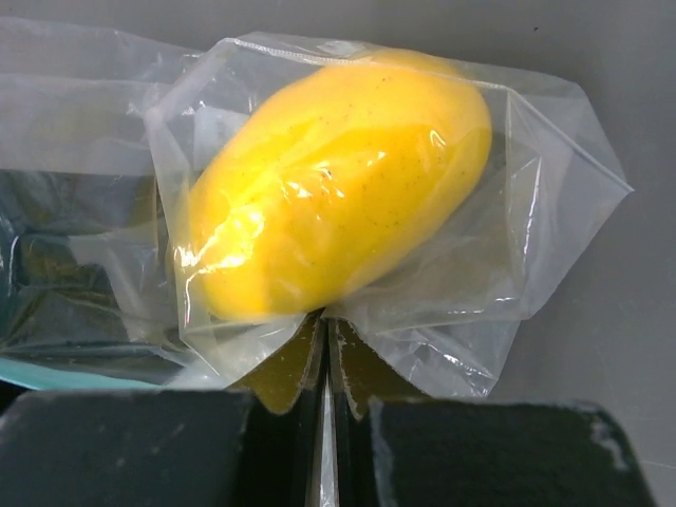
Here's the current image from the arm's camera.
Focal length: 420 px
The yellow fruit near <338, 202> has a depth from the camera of ten centimetres.
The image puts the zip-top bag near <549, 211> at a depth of twelve centimetres.
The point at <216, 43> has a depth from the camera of seventeen centimetres.
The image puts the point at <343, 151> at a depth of ten centimetres.
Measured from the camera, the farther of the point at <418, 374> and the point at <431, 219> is the point at <418, 374>.
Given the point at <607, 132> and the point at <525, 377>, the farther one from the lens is the point at <525, 377>.
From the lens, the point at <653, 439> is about twelve centimetres away.
